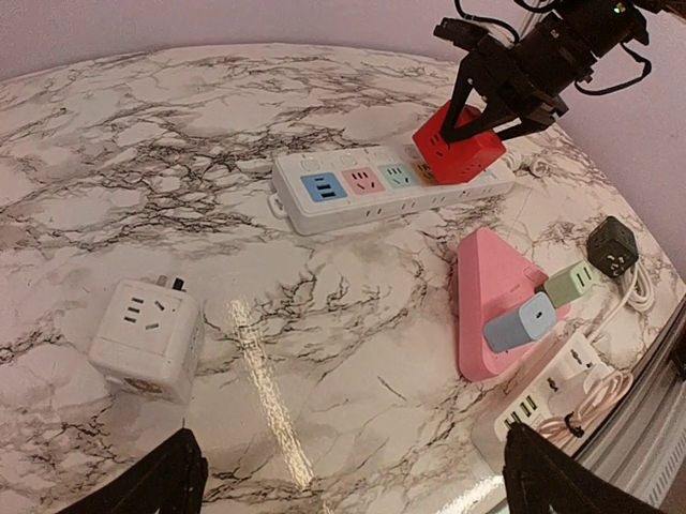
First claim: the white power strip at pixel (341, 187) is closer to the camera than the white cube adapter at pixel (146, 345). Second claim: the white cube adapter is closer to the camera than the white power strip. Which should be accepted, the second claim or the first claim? The second claim
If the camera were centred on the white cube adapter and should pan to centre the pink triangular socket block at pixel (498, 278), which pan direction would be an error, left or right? Left
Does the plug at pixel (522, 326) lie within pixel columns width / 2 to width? Yes
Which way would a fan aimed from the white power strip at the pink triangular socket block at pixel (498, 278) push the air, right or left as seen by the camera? Right
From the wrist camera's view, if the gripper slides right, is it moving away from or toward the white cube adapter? Away from
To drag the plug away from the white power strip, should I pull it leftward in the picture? No
